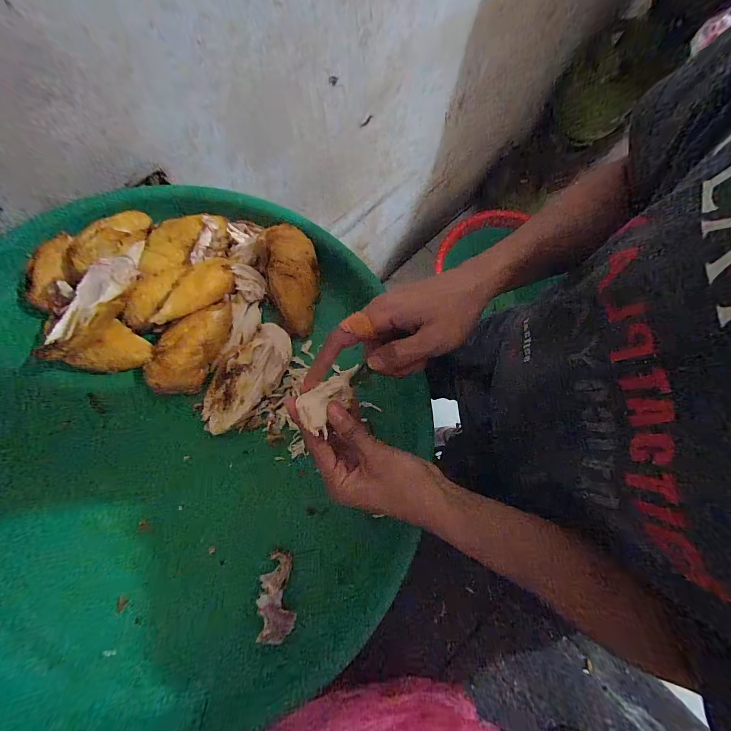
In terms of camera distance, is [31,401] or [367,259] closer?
[31,401]

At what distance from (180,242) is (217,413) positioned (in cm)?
20.9

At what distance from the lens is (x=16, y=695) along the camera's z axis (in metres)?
0.309

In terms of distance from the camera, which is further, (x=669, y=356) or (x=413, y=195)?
(x=413, y=195)

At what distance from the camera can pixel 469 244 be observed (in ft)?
4.104

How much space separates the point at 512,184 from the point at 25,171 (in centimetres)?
154.9

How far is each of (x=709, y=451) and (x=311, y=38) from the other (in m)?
0.646

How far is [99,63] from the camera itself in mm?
332

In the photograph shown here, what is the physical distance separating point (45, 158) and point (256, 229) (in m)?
0.221

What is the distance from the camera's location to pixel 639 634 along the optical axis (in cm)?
21.8

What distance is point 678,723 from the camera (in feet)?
1.126

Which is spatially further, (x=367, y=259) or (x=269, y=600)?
(x=367, y=259)

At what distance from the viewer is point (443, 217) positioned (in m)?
1.303

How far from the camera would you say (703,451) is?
0.573 feet

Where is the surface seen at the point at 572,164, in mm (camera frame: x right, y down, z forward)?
(889, -862, 1392)

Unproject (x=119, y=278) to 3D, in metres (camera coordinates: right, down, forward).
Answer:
(-0.260, -0.092, 0.343)

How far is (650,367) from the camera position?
8.20 inches

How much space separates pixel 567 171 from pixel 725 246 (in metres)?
1.628

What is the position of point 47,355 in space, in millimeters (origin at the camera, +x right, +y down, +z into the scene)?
(-312, -10, 318)

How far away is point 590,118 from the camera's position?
128.4 centimetres

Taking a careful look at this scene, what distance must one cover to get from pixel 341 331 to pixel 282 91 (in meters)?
0.471

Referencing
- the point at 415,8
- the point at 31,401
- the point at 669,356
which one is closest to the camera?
the point at 669,356

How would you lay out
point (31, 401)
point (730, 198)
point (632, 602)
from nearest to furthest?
point (730, 198) → point (632, 602) → point (31, 401)
